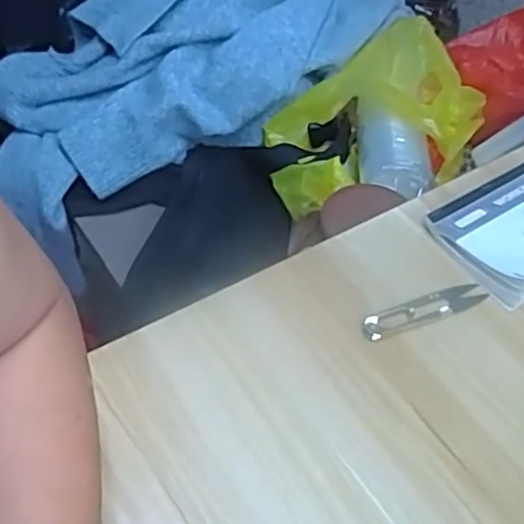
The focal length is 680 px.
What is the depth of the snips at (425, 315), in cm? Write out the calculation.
Edges: (361, 332), (484, 289)
Actual span ≈ 9.4 cm
Span in the image = √((484 - 361)² + (332 - 289)²) = 130 px
Distance from the camera = focal length · actual span / span in the image = 680 · 9.4 / 130 = 49.2 cm
